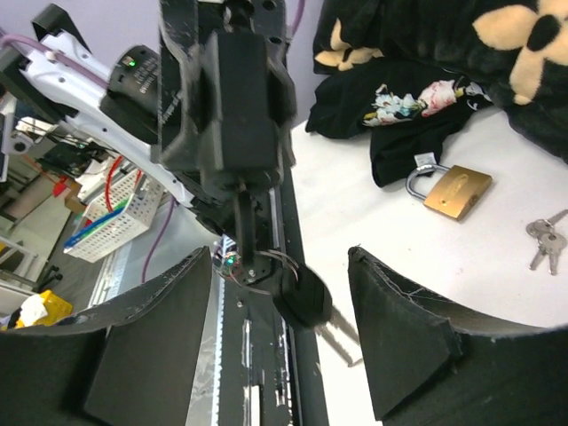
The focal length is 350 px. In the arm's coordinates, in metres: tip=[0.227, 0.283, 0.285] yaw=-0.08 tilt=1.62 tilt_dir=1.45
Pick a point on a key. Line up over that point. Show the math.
Key: at (553, 241)
Where the gripper would land: (279, 253)
Offset right in the picture ≈ 0.142 m
Offset up in the picture ≈ 0.118 m
Picture right, in the arm's axes = (cos(yaw), sin(yaw)) = (cos(-0.08), sin(-0.08)) = (0.997, -0.080)
Picture up, in the arm's axes = (-sin(yaw), cos(yaw)) = (0.080, 0.997)
Move = offset right × picture right + offset up × picture up = 0.142 × (0.997, -0.080) + 0.118 × (0.080, 0.997) = (0.151, 0.106) m
Goal = tip + move = (0.227, 0.283) + (0.151, 0.106) = (0.378, 0.389) m
Distance to move = √(0.151² + 0.106²) = 0.184 m
Lined up to begin with (within 0.02 m)? 0.184 ≥ 0.02, so no
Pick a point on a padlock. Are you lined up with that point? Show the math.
Padlock: at (456, 193)
Where the gripper would land: (279, 253)
Offset right in the picture ≈ 0.083 m
Offset up in the picture ≈ 0.210 m
Picture right, in the arm's axes = (cos(yaw), sin(yaw)) = (cos(-0.08), sin(-0.08)) = (0.997, -0.080)
Picture up, in the arm's axes = (-sin(yaw), cos(yaw)) = (0.080, 0.997)
Move = offset right × picture right + offset up × picture up = 0.083 × (0.997, -0.080) + 0.210 × (0.080, 0.997) = (0.100, 0.203) m
Goal = tip + move = (0.227, 0.283) + (0.100, 0.203) = (0.327, 0.486) m
Distance to move = √(0.100² + 0.203²) = 0.226 m
Lined up (within 0.02 m)? 0.226 ≥ 0.02, so no
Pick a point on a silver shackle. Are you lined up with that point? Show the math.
Silver shackle: at (424, 169)
Where the gripper would land: (279, 253)
Offset right in the picture ≈ 0.061 m
Offset up in the picture ≈ 0.275 m
Picture right, in the arm's axes = (cos(yaw), sin(yaw)) = (cos(-0.08), sin(-0.08)) = (0.997, -0.080)
Picture up, in the arm's axes = (-sin(yaw), cos(yaw)) = (0.080, 0.997)
Move = offset right × picture right + offset up × picture up = 0.061 × (0.997, -0.080) + 0.275 × (0.080, 0.997) = (0.083, 0.269) m
Goal = tip + move = (0.227, 0.283) + (0.083, 0.269) = (0.310, 0.552) m
Distance to move = √(0.083² + 0.269²) = 0.282 m
Lined up (within 0.02 m)? 0.282 ≥ 0.02, so no
